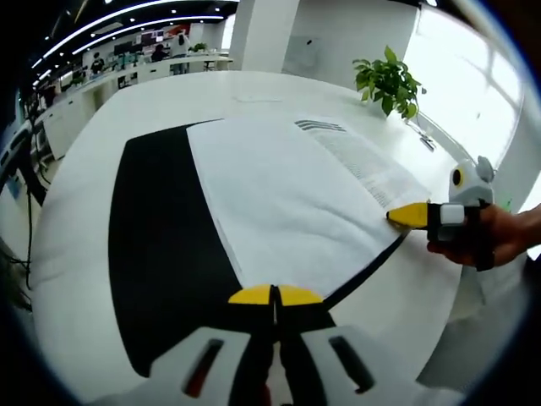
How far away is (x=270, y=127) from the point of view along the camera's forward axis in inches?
11.20

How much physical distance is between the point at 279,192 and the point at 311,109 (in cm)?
35.5

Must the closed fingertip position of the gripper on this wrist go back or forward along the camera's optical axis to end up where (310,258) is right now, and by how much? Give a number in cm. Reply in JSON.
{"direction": "forward", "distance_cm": 2.6}

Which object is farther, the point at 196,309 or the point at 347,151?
the point at 347,151

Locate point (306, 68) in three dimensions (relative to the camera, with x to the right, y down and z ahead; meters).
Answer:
(0.615, -2.455, 2.523)

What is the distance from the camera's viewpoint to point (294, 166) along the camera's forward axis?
0.219 meters

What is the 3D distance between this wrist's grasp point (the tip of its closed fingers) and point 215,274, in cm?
4.8

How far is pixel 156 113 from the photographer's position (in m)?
0.291

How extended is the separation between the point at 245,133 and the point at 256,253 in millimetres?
194

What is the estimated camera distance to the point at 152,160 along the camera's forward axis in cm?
19.3

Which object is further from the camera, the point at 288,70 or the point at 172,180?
the point at 288,70

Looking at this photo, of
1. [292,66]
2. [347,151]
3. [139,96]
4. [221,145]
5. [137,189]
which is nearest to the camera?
[137,189]

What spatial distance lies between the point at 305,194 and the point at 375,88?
815mm

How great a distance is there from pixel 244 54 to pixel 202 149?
2.692 meters

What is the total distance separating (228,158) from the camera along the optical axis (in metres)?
0.213

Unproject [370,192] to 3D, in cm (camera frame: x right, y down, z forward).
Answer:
(13.0, -1.4, 21.1)

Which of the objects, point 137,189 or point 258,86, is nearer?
point 137,189

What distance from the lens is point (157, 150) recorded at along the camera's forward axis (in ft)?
0.681

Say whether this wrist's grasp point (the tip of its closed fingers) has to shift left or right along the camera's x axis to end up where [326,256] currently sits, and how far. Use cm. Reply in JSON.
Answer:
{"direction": "right", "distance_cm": 4.3}

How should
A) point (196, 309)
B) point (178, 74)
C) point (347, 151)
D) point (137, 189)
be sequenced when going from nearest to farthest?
point (196, 309), point (137, 189), point (347, 151), point (178, 74)

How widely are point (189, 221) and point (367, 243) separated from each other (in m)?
0.172

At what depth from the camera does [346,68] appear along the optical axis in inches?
78.59

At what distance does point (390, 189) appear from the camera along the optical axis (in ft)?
0.745

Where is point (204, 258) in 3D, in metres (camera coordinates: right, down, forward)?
(-0.054, 0.044, 0.129)

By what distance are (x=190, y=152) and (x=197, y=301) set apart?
0.183 meters

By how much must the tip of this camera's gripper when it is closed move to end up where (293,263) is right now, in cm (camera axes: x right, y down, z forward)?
(1.3, -1.0, 2.1)

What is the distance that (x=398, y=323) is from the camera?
4.30 inches
